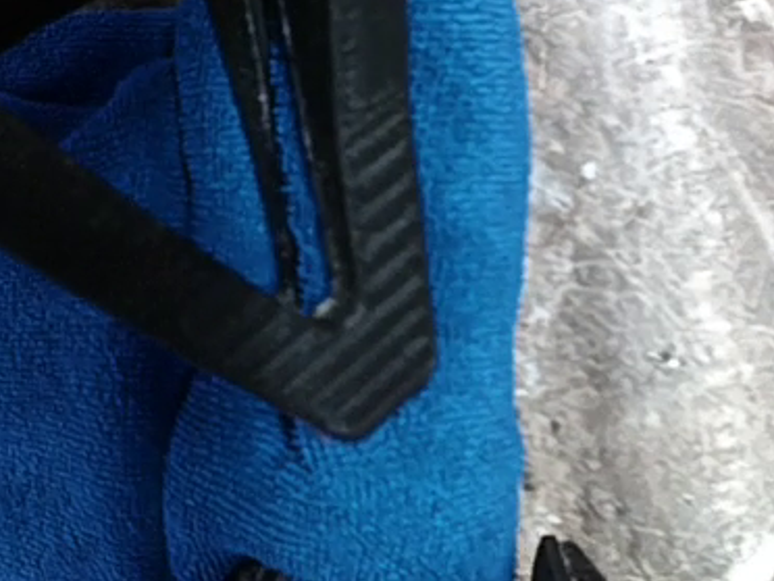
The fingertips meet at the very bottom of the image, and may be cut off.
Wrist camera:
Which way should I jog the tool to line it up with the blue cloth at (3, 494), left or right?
Left.

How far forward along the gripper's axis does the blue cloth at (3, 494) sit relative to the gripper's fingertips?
~13 mm.

